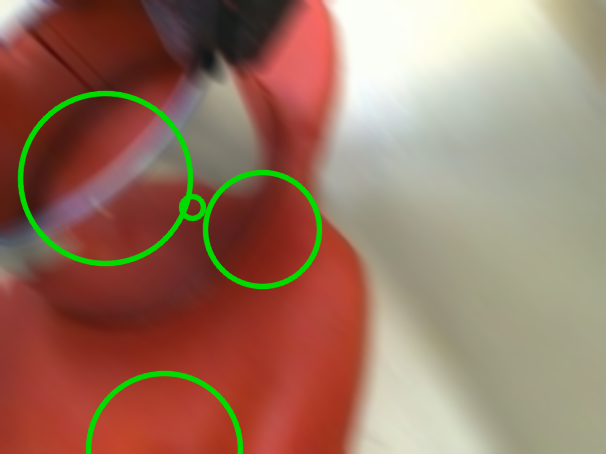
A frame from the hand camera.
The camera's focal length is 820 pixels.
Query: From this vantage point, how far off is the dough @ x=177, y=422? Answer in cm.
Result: 14.1cm
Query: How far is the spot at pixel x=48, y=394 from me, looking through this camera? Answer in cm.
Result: 15.6cm
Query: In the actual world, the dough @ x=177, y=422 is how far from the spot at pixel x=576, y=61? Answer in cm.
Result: 9.3cm
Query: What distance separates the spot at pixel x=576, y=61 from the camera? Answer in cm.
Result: 14.5cm
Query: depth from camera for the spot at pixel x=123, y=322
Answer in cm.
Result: 15.7cm
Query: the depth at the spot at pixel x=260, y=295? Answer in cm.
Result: 14.5cm
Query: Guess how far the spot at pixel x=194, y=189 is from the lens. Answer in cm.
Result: 14.9cm
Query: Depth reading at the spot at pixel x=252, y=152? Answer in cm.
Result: 15.4cm
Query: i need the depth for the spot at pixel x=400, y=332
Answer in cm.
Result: 13.2cm
